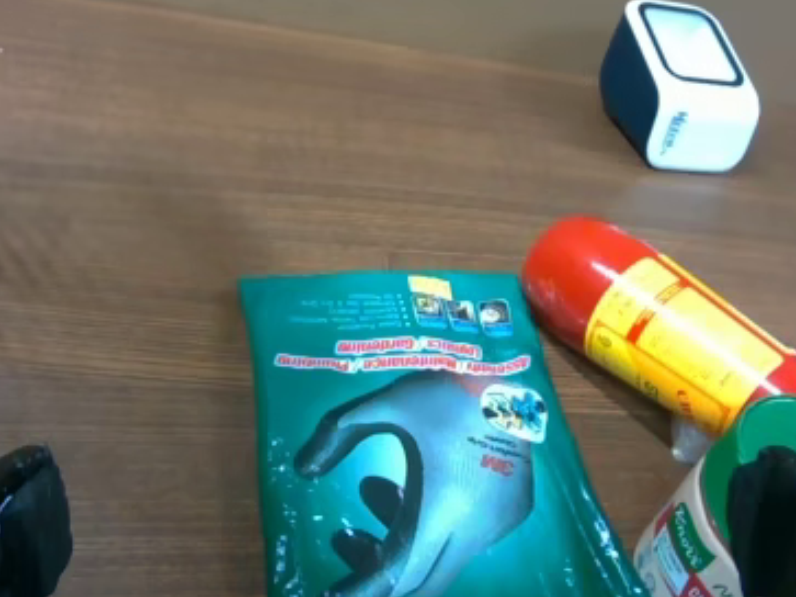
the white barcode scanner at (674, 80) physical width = 4.6 inches
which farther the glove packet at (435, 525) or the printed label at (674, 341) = the printed label
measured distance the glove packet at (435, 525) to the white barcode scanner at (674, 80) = 15.1 inches
